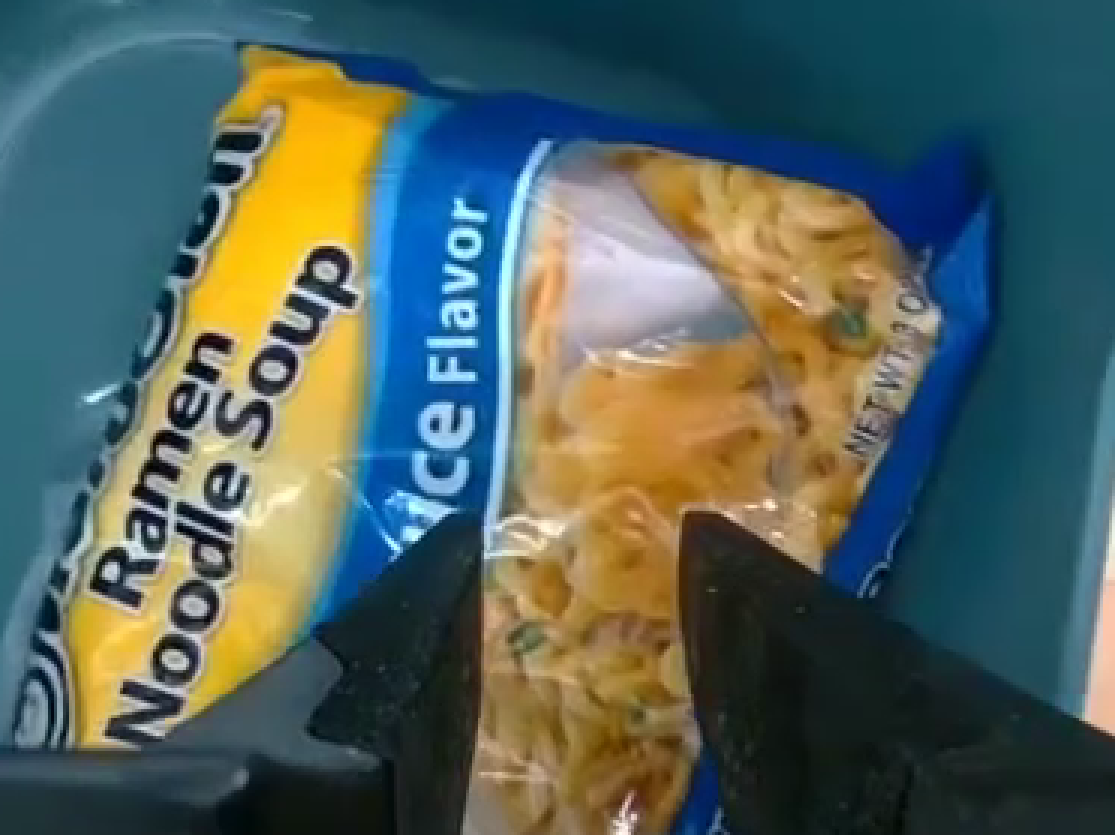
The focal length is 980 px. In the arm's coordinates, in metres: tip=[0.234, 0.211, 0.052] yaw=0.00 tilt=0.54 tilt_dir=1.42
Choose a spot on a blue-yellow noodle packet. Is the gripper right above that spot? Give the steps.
Blue-yellow noodle packet: pixel (539, 400)
Going straight down, the gripper lands at: (545, 552)
Error right in the picture ≈ -0.001 m
Error up in the picture ≈ 0.021 m
Picture right, in the arm's axes = (cos(yaw), sin(yaw)) = (cos(0.00), sin(0.00)) = (1.000, 0.000)
Picture up, in the arm's axes = (-sin(yaw), cos(yaw)) = (0.000, 1.000)
Move = error right × picture right + error up × picture up = -0.001 × (1.000, 0.000) + 0.021 × (0.000, 1.000) = (-0.001, 0.021) m
Target = tip + move = (0.234, 0.211) + (-0.001, 0.021) = (0.233, 0.232) m
Distance to move = √((-0.001)² + 0.021²) = 0.021 m
Lined up (within 0.02 m)? 0.021 ≥ 0.02, so no
